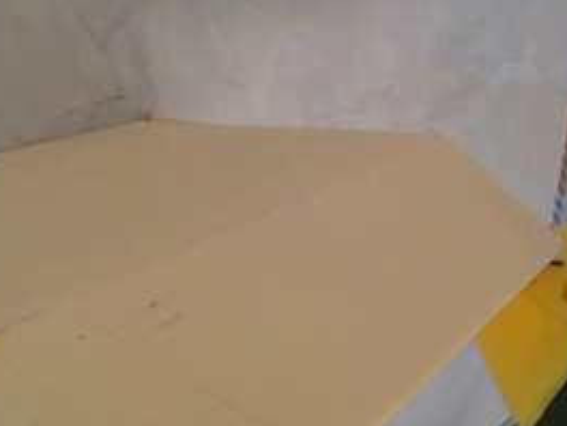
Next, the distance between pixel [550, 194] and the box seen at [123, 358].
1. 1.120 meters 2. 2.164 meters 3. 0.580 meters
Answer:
3
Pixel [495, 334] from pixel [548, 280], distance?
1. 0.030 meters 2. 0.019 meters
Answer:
2
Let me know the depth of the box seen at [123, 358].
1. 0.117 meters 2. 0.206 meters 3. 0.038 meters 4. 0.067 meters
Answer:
1
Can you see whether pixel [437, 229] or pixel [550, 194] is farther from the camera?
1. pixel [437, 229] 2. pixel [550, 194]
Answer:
2
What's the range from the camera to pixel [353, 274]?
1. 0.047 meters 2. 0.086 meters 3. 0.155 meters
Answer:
3
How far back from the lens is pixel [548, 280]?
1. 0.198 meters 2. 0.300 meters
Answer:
1
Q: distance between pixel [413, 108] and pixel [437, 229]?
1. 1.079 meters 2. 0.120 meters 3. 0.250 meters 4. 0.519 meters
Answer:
3
